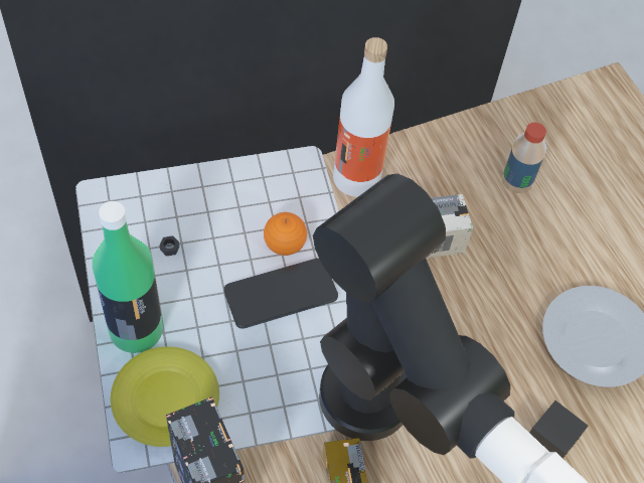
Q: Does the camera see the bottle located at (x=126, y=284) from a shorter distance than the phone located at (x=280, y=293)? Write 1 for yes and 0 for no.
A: 1
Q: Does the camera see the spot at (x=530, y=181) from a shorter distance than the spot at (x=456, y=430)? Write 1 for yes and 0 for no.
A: 0
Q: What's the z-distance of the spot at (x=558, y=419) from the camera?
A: about 4.5 feet
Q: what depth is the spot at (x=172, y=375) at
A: about 4.7 feet
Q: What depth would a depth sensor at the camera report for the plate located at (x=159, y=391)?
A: about 4.7 feet
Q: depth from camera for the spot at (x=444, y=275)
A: about 5.1 feet
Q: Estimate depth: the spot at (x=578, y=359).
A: about 4.9 feet
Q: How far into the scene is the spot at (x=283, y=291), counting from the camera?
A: about 4.9 feet
